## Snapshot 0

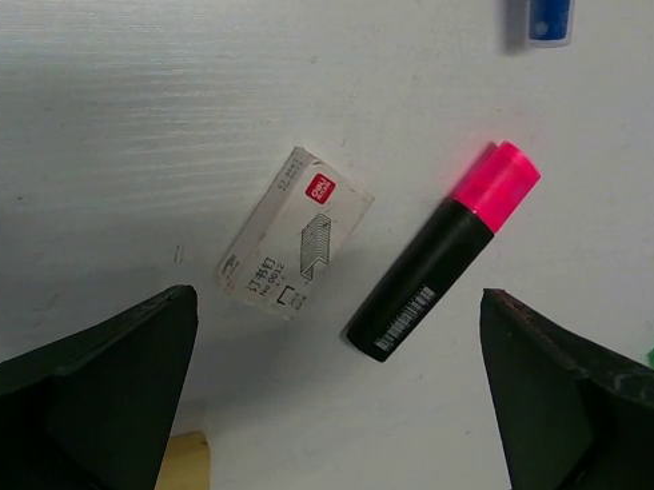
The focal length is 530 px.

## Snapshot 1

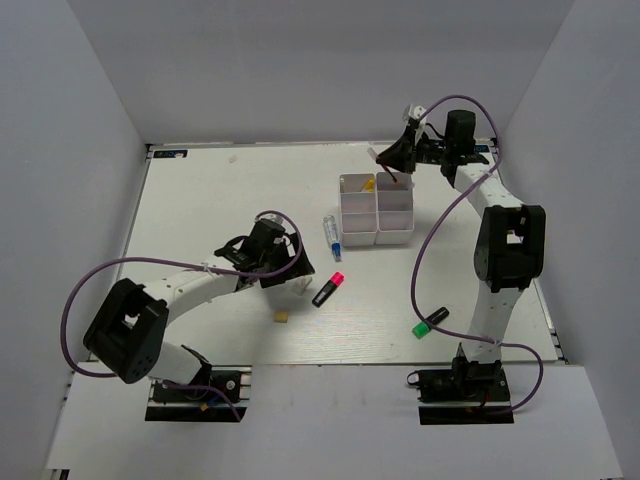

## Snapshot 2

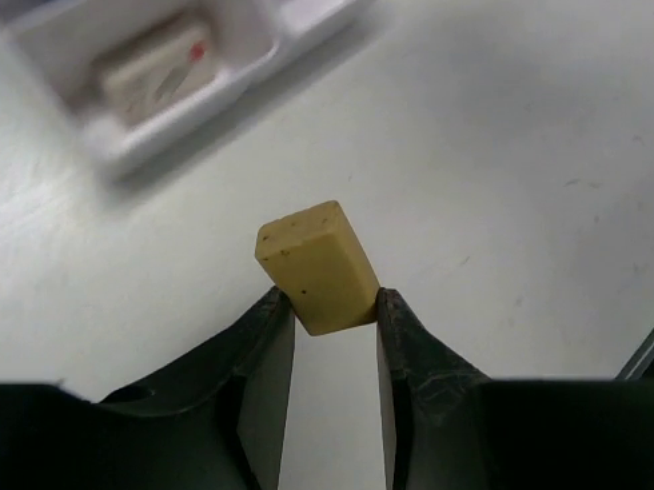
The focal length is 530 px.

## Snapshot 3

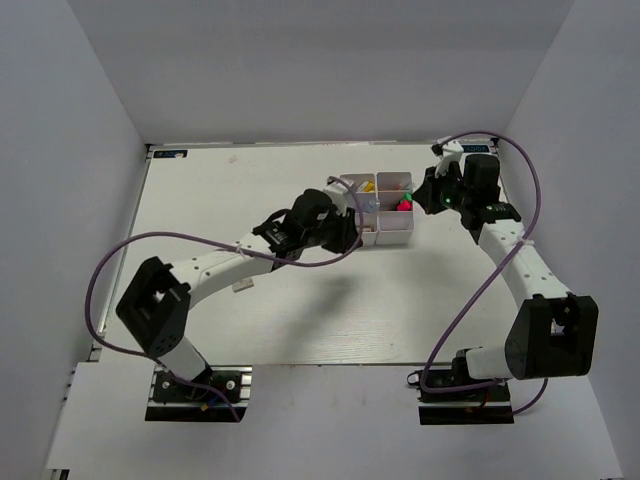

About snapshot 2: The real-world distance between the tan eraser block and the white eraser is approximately 16.7 centimeters.
